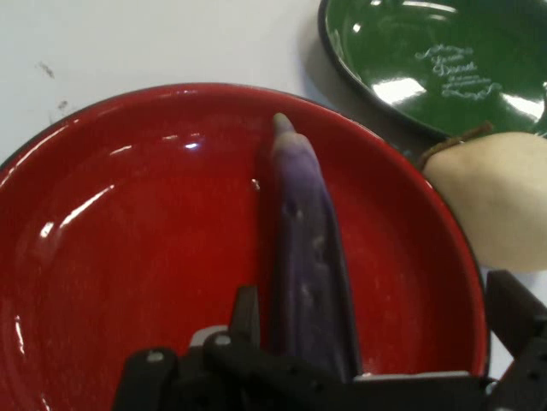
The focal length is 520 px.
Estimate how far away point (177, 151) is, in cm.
30.4
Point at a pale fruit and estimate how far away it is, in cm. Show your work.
Location: (491, 177)
Edges: (485, 137), (485, 264)
Apparent span = 264 − 137 = 127 px
Physical span ≈ 7.0 cm
Depth = focal length × physical span / apparent span = 520 × 7.0 / 127 = 28.7 cm
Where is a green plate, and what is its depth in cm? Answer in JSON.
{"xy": [455, 64], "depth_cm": 41.2}
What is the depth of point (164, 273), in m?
0.266
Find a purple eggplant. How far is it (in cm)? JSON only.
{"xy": [312, 318], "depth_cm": 22.6}
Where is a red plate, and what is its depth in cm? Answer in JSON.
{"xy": [135, 216], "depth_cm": 28.2}
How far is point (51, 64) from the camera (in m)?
0.345
